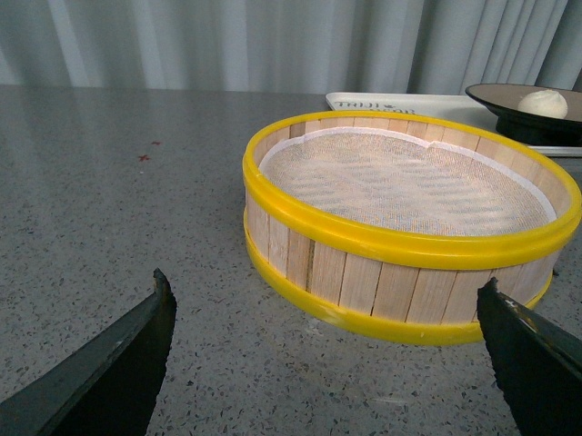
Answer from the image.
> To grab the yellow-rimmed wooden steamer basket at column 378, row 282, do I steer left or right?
Relative to the gripper, the yellow-rimmed wooden steamer basket at column 378, row 282 is on the right.
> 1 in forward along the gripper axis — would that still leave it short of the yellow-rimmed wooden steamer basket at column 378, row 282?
yes
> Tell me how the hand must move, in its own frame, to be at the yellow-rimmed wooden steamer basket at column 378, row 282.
In the end effector's own frame, reaching the yellow-rimmed wooden steamer basket at column 378, row 282 takes a move of 1.4 in to the right, 1.8 in down and 2.5 in forward.
